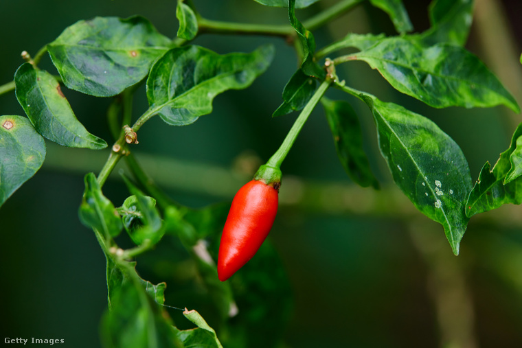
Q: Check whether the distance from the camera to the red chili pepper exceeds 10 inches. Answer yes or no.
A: no
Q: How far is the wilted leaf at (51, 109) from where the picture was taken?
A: about 6.7 inches
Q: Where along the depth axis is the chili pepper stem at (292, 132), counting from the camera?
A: about 6.7 inches
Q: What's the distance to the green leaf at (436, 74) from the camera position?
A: about 7.0 inches
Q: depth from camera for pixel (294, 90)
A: about 6.8 inches
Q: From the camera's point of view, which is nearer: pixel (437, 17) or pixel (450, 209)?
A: pixel (450, 209)
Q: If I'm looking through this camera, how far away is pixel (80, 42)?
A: about 7.0 inches
